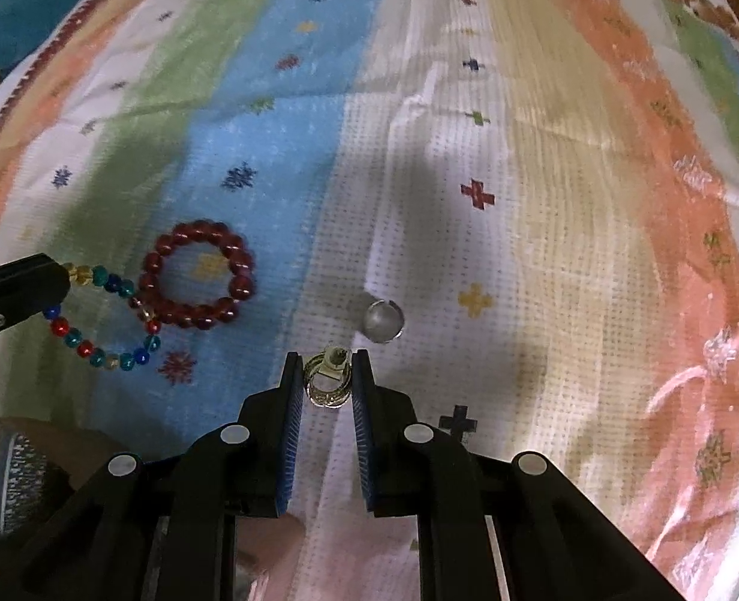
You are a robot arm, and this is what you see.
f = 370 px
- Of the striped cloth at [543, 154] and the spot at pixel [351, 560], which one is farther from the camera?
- the striped cloth at [543, 154]
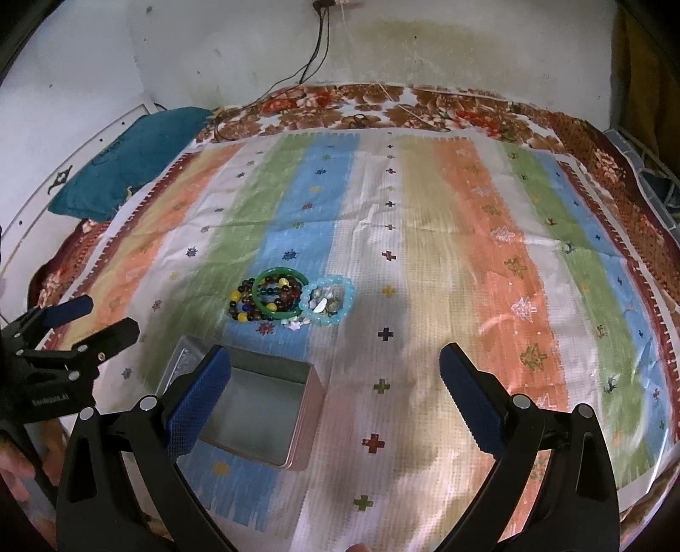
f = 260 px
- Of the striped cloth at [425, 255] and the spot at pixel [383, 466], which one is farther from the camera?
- the striped cloth at [425, 255]
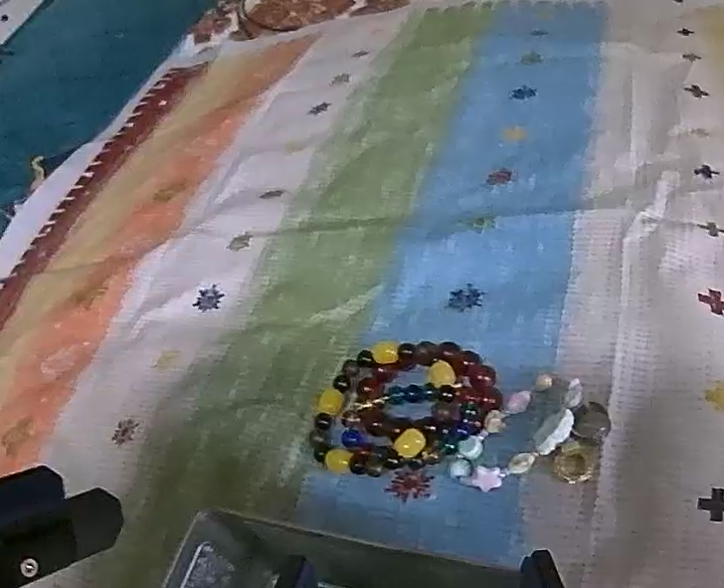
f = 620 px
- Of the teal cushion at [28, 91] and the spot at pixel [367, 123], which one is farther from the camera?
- the teal cushion at [28, 91]
